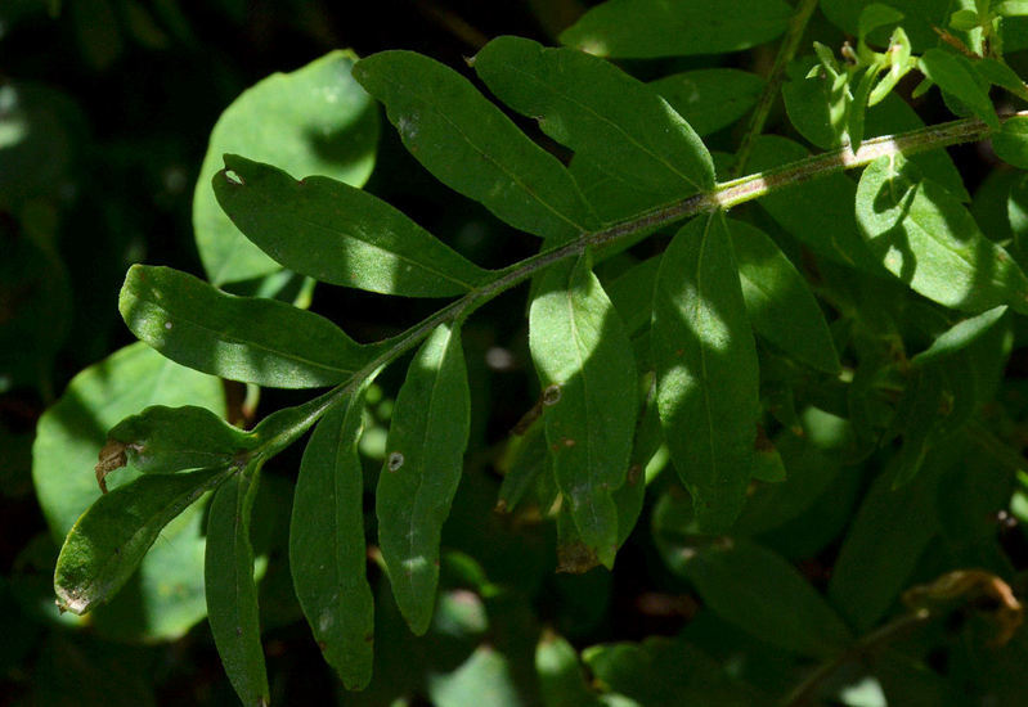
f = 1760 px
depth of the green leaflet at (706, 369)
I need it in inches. 6.7 inches.
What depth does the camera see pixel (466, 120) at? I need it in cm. 17.3 centimetres.
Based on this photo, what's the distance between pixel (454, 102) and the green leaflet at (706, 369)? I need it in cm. 3.6 centimetres.
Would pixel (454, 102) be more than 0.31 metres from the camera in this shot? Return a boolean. False
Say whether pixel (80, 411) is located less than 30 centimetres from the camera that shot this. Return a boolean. True
